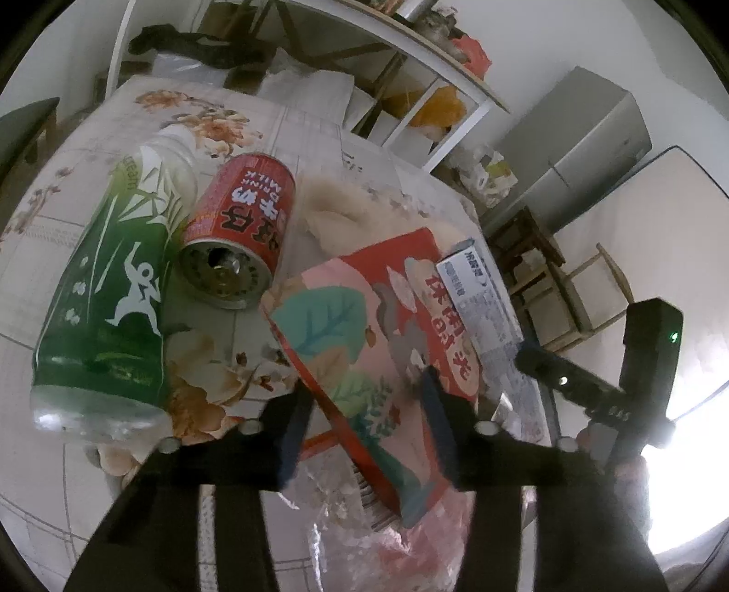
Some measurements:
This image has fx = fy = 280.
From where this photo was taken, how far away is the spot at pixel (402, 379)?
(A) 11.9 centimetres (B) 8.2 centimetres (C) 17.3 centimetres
(A)
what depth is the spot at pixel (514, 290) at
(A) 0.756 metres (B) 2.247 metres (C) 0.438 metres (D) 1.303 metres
(D)
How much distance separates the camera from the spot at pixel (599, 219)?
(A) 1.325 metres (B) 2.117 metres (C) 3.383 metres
(A)
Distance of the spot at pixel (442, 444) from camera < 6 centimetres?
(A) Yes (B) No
(B)
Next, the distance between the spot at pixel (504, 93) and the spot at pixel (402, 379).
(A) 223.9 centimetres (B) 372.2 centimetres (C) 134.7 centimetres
(A)
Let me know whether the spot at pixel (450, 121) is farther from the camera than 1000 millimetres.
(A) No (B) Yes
(B)
